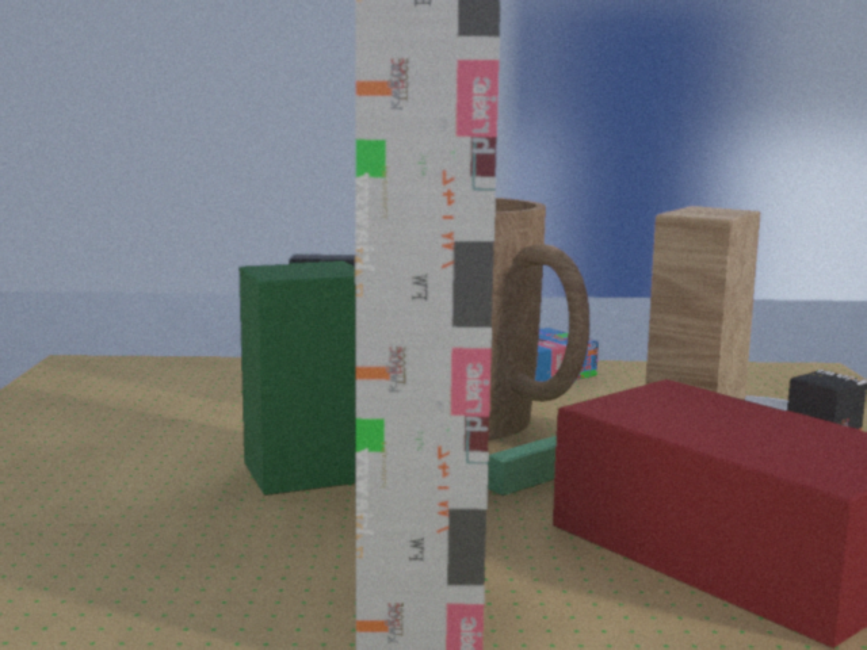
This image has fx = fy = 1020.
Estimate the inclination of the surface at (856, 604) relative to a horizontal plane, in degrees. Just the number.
90
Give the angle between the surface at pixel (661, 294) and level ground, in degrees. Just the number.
90
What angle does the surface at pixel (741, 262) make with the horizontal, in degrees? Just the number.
90
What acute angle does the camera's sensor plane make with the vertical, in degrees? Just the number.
13
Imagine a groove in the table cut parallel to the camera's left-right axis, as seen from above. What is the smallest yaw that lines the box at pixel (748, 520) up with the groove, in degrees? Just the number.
50
